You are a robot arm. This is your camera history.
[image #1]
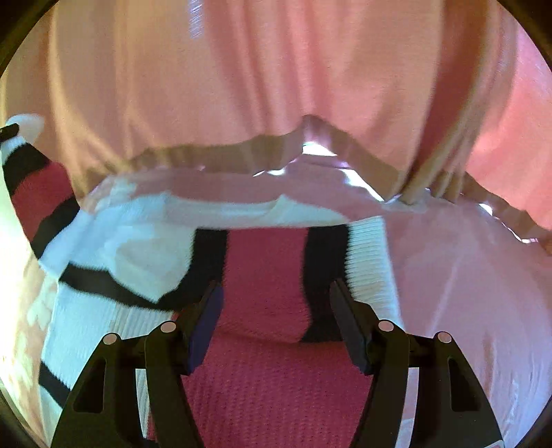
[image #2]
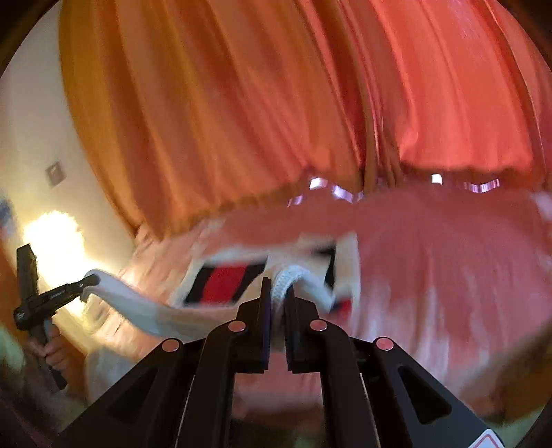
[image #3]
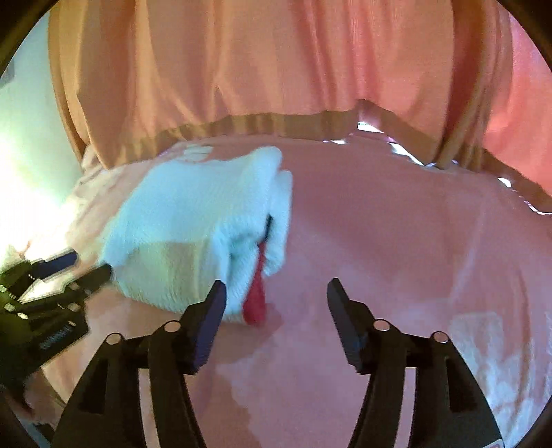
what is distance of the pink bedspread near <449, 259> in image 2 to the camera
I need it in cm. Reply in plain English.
Approximately 34.8cm.

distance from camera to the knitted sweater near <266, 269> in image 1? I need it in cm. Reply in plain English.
Close to 23.6cm.

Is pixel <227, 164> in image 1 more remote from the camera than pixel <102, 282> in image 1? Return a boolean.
True

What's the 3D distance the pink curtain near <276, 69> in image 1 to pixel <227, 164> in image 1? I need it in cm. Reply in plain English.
approx 19.0cm

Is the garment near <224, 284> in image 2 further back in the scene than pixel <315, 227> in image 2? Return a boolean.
False

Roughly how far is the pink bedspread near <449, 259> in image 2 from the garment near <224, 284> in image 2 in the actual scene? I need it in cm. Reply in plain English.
Approximately 52.2cm.

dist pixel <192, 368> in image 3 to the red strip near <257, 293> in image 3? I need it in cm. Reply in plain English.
The distance is about 12.5cm.

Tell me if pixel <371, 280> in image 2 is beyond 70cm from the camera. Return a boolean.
False

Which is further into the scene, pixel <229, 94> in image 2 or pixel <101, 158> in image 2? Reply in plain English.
Pixel <101, 158> in image 2 is more distant.

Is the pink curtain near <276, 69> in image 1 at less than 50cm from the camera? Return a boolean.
True

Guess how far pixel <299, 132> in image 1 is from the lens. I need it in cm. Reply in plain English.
It's about 35.5cm away.

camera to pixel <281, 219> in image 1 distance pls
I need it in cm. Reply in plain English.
About 29.8cm from the camera.

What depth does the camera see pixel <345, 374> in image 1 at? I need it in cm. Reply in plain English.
16.3cm from the camera.

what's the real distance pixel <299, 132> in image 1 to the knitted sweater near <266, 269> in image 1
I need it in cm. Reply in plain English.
It comes to 25.4cm.

